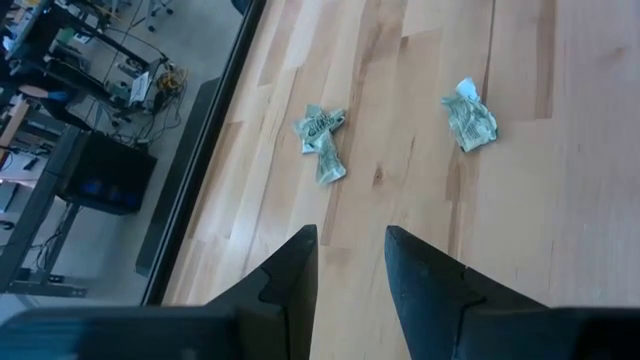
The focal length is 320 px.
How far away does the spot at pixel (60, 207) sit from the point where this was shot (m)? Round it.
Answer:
2.57
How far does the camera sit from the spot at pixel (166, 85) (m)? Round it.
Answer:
2.81
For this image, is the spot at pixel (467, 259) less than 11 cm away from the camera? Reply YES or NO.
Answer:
NO.
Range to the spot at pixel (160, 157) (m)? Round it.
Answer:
2.48
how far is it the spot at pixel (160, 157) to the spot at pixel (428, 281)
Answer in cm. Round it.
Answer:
273
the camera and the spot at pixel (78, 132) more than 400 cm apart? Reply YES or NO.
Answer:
NO.
